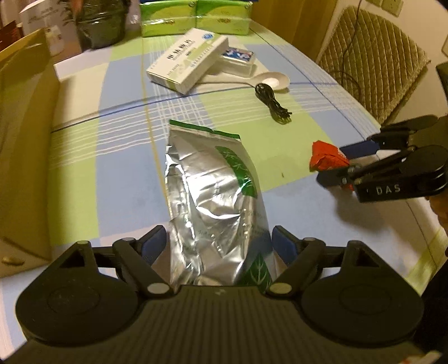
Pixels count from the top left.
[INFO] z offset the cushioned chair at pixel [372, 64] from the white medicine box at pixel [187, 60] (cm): 27.9
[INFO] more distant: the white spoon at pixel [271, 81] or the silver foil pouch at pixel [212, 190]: white spoon
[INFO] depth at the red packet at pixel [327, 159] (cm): 20.5
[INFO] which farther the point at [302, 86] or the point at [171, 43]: point at [171, 43]
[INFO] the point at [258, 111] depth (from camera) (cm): 27.1
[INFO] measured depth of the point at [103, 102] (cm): 25.6
